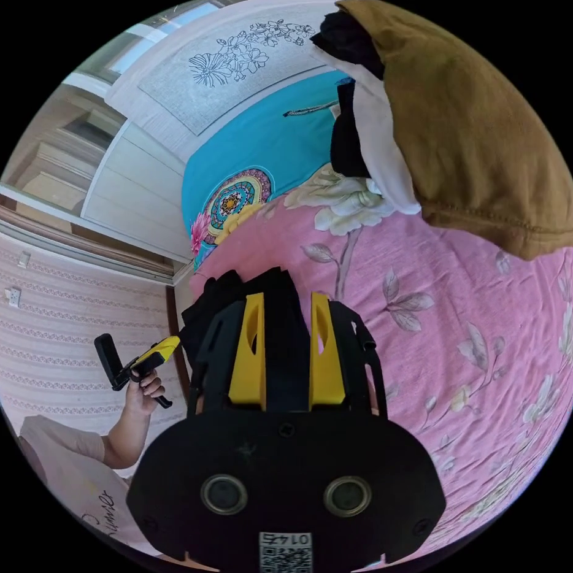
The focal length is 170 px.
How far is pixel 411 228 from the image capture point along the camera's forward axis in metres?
0.152

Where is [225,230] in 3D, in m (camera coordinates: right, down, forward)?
(-0.107, -0.099, 0.283)

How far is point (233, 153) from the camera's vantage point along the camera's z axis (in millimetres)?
333

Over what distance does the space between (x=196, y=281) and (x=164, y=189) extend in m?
0.701

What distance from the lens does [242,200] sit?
11.16 inches

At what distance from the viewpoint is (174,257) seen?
1.043 meters

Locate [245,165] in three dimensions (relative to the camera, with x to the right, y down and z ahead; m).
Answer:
(-0.088, -0.256, 0.308)

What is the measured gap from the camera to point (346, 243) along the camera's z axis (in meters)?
0.175

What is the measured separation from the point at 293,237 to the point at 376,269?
101mm

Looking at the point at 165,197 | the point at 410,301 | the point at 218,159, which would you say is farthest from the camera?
the point at 165,197

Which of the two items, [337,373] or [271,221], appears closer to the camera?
[337,373]

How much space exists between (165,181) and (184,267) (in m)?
0.730

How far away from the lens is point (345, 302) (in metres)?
0.163

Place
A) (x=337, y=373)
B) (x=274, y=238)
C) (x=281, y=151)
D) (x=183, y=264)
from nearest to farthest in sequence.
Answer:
(x=337, y=373)
(x=274, y=238)
(x=281, y=151)
(x=183, y=264)

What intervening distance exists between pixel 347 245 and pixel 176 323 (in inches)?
53.97

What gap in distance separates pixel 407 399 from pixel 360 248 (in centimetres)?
15.9

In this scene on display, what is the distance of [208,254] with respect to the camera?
0.292 m

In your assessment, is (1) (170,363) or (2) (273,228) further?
(1) (170,363)

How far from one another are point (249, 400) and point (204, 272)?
265mm

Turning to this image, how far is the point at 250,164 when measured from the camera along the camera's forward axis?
299 millimetres

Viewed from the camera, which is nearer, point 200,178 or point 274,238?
point 274,238

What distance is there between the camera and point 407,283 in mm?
144

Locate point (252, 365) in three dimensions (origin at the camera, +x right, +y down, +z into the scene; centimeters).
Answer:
(-1.5, 3.4, 6.9)
